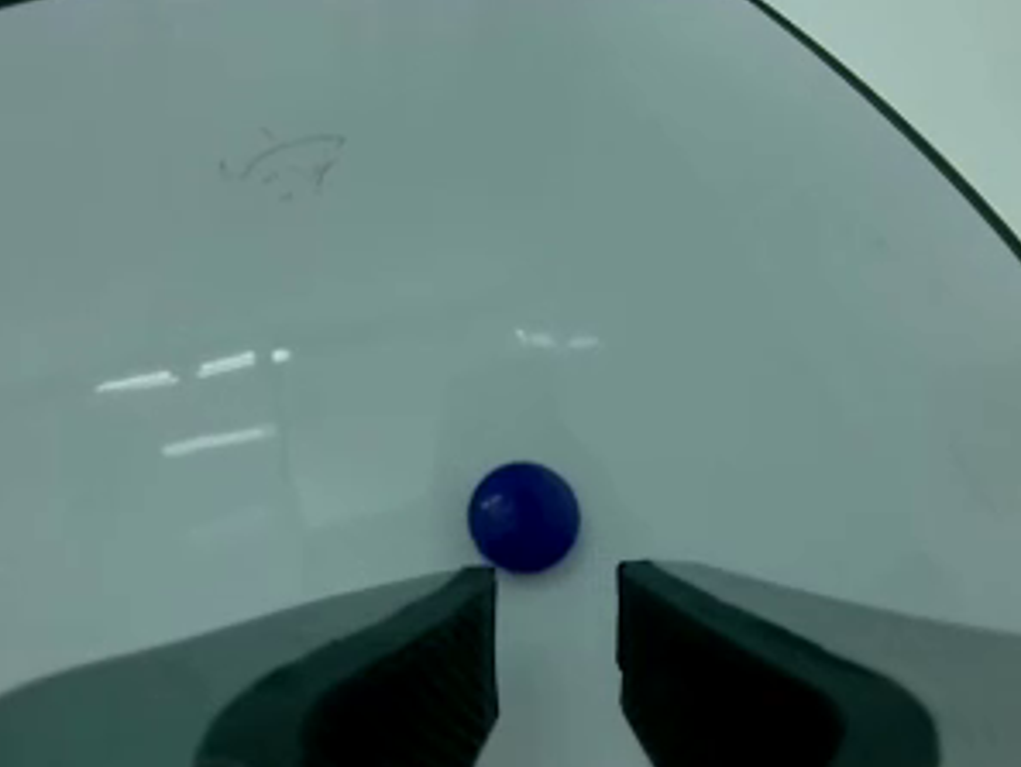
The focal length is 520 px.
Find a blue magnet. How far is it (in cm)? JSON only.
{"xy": [524, 514], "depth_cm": 12.6}
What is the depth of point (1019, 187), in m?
0.610
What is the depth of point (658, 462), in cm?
15.2
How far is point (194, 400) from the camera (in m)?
0.131
